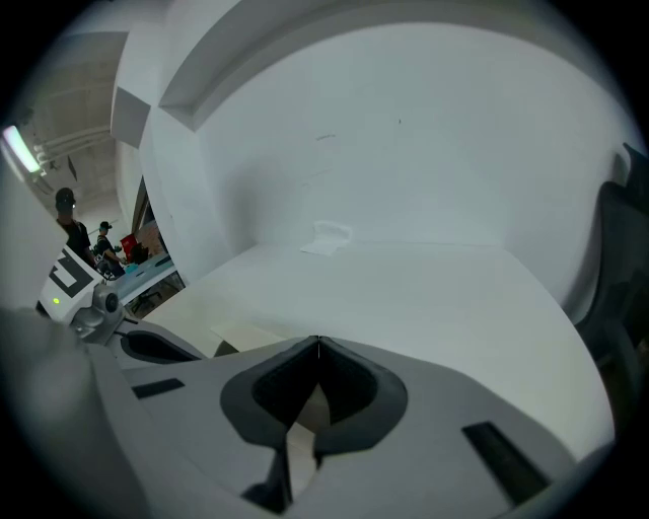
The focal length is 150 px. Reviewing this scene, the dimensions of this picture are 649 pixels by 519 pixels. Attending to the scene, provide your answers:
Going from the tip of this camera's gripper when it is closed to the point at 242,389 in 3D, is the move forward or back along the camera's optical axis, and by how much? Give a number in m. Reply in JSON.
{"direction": "back", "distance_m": 0.062}

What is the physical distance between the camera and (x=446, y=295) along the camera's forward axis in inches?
7.68

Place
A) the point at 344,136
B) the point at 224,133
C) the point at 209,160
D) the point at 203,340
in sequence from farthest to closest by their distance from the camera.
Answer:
1. the point at 209,160
2. the point at 224,133
3. the point at 344,136
4. the point at 203,340

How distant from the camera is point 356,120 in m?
0.27

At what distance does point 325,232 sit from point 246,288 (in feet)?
0.84

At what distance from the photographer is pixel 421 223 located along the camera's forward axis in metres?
0.33

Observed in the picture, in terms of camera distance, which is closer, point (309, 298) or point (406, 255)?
point (309, 298)

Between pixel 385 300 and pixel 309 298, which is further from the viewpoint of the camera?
pixel 309 298

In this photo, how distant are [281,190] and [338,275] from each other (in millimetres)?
314

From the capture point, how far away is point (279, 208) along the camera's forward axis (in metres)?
0.46

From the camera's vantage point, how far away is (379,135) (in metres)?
0.27

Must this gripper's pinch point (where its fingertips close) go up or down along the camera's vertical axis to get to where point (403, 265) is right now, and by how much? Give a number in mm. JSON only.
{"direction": "up", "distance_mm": 42}

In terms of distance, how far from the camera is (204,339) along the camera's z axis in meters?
0.19

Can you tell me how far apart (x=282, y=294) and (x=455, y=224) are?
417 millimetres

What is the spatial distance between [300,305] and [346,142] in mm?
366

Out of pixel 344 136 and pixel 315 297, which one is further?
pixel 344 136

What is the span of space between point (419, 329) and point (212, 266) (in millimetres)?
780

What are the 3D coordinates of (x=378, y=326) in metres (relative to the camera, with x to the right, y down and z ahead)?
(0.070, 0.087, 0.182)

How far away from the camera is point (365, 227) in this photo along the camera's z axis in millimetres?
389

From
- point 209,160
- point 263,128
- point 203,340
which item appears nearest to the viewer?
point 203,340

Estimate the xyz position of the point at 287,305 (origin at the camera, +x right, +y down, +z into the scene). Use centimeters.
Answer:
(-6.2, 7.8, 24.8)

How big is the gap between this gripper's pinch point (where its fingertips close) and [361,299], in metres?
0.14

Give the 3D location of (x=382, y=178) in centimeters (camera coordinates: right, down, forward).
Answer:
(13.5, -18.6, 31.6)

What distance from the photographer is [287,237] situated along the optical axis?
0.50 m

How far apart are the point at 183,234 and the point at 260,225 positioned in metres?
0.34

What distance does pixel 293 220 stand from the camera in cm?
46.3

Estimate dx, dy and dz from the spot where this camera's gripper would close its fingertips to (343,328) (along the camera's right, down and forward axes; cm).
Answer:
(3.2, 3.9, 8.5)
